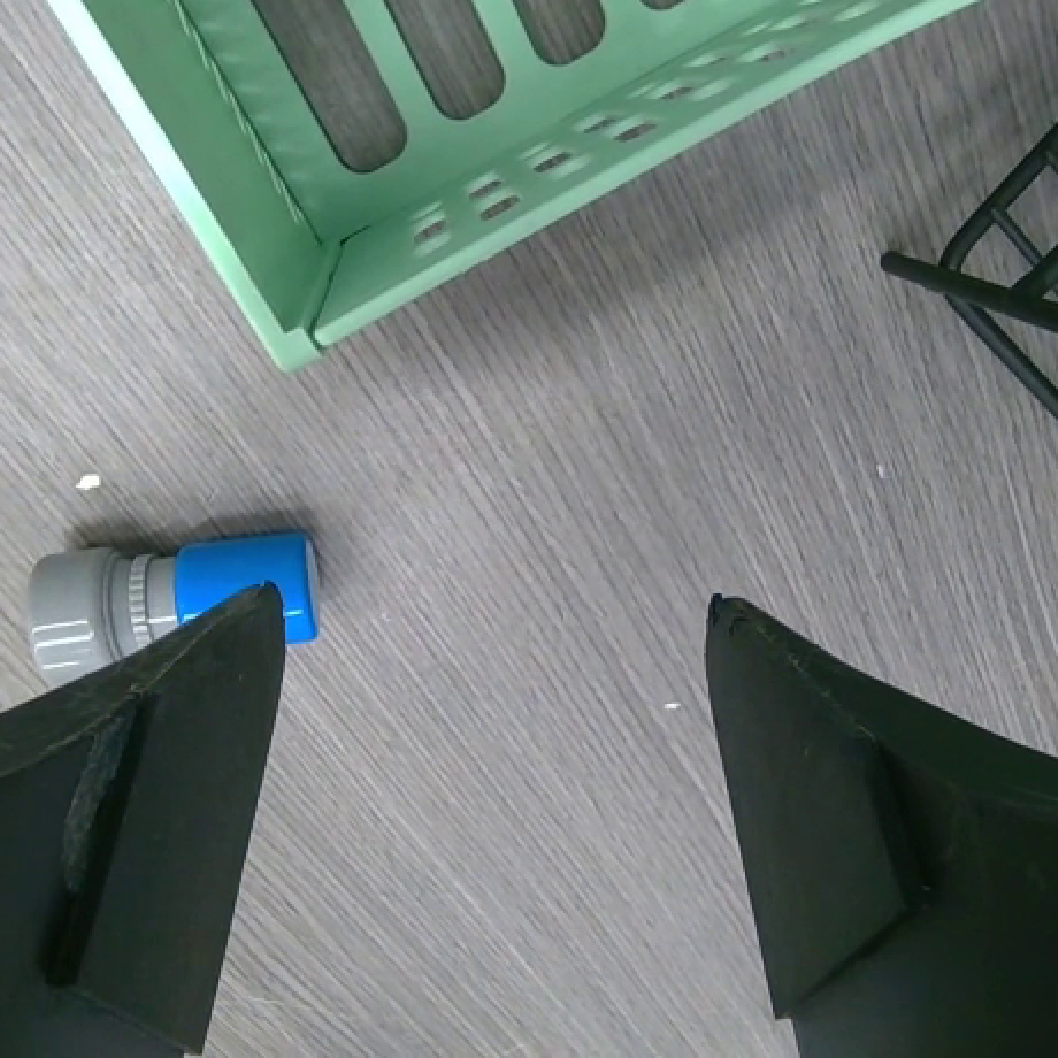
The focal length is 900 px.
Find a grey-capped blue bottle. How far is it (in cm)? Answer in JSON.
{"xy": [100, 603], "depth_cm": 20.5}
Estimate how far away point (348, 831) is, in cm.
27.8
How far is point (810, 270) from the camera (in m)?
0.22
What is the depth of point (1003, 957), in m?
0.06
